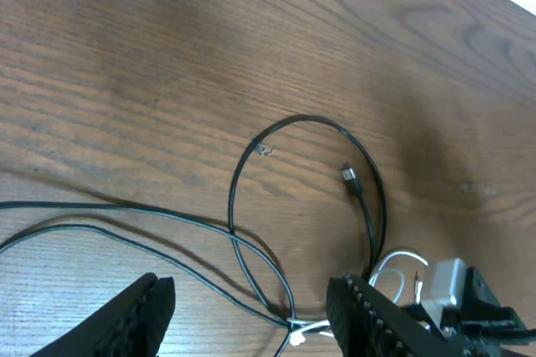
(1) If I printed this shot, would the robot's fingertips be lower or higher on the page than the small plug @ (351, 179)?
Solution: Lower.
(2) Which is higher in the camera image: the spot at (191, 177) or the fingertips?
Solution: The spot at (191, 177).
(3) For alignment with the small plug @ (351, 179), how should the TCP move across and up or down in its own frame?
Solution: Right: 11.3 centimetres and down: 8.9 centimetres.
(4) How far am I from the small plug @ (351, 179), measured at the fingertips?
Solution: 29.2 centimetres.
